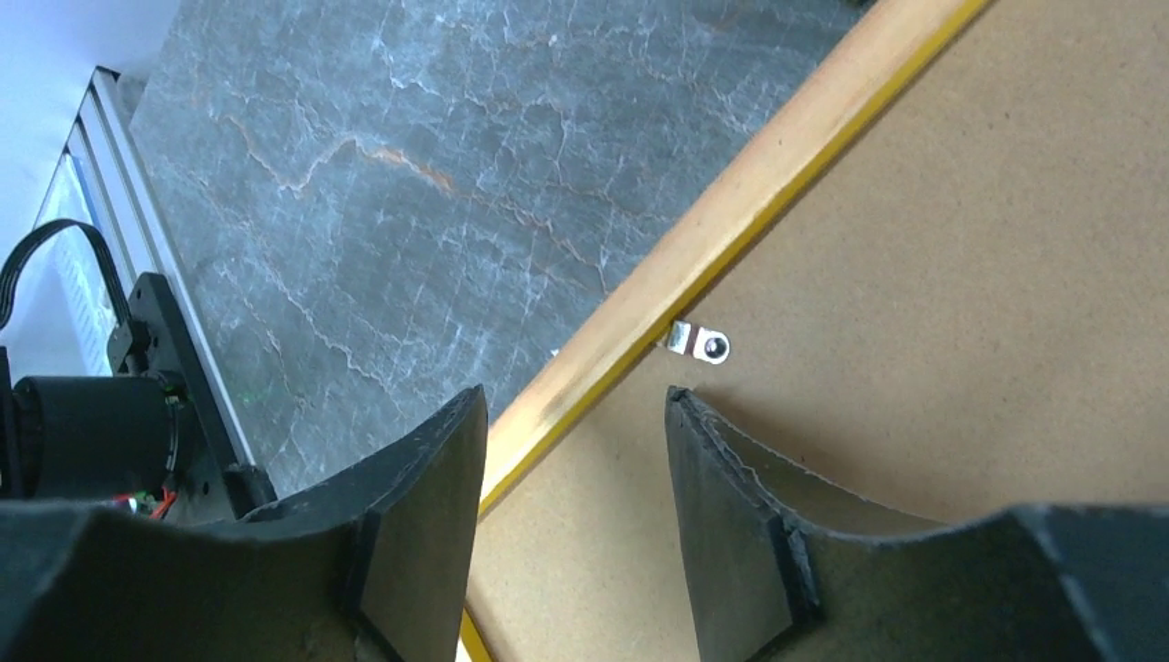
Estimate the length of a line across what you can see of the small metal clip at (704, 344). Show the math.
Actual span: about 1.6 cm
Edges: (668, 333), (728, 351)
Apparent span = sqrt((728 - 668)^2 + (351 - 333)^2) = 63 px
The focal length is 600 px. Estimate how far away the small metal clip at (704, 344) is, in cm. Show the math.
Depth = focal length * actual span / apparent span = 600 * 1.6 / 63 = 15.2 cm
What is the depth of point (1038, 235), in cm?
11.7
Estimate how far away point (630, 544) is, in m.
0.161
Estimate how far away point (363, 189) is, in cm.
25.3
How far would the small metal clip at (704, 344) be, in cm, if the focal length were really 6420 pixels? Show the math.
Depth = focal length * actual span / apparent span = 6420 * 1.6 / 63 = 163.0 cm
